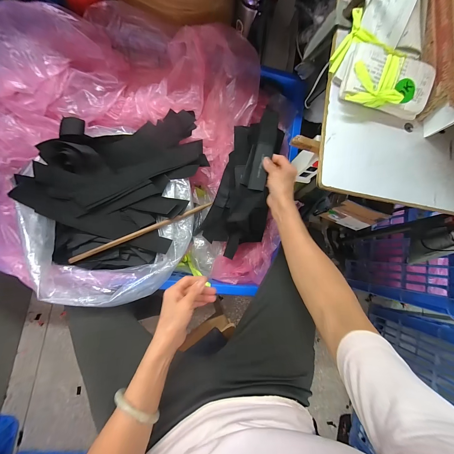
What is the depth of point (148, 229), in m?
0.516
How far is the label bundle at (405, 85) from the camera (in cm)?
29.0
